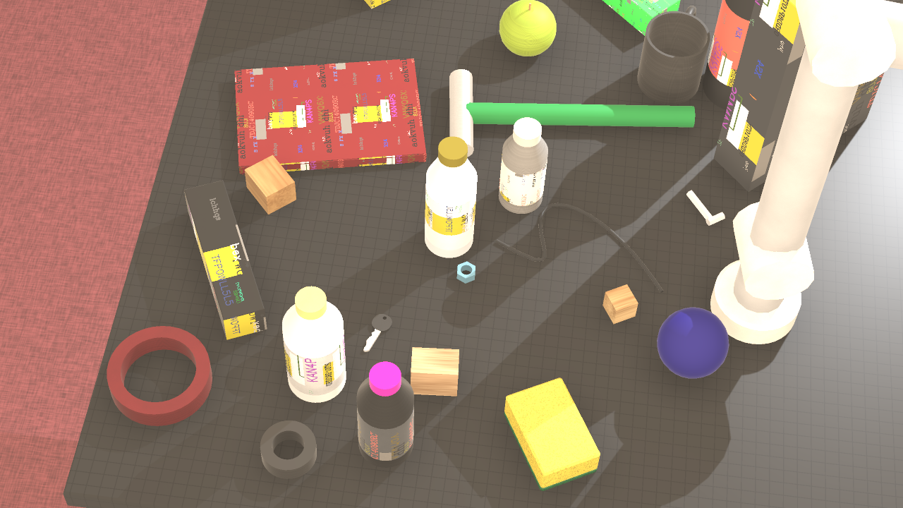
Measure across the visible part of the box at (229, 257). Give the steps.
Actual size ≈ 4.5 cm
Edges: (205, 265), (246, 253)
Size in the image = √((246 - 205)² + (265 - 253)²) = 43 px
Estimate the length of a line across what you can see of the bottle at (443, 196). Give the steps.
Actual size ≈ 5.2 cm
Edges: (426, 195), (476, 198)
Size in the image = √((476 - 426)² + (198 - 195)²) = 50 px
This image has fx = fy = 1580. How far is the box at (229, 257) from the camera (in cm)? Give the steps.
Depth = focal length · actual size / size in the image = 1580 · 4.5 / 43 = 165.3 cm
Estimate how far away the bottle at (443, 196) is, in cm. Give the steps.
Depth = focal length · actual size / size in the image = 1580 · 5.2 / 50 = 164.3 cm
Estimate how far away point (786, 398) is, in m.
1.626
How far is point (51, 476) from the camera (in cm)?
252.7
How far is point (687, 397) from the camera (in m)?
1.624
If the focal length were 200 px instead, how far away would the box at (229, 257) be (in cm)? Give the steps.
Depth = focal length · actual size / size in the image = 200 · 4.5 / 43 = 20.9 cm
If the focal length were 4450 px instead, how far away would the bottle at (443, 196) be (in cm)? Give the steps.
Depth = focal length · actual size / size in the image = 4450 · 5.2 / 50 = 462.8 cm
